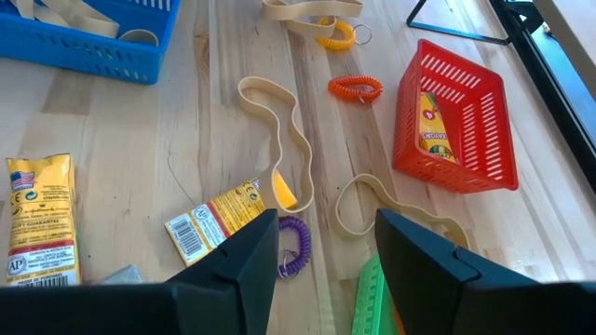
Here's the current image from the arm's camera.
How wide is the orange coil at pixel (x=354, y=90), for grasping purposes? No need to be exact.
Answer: Approximately 3 cm.
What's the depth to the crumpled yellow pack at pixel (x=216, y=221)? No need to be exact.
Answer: About 22 cm from the camera.
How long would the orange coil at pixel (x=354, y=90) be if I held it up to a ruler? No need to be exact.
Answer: Roughly 6 cm at its longest.
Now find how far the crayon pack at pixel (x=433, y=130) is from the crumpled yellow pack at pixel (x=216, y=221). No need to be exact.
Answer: approx 24 cm
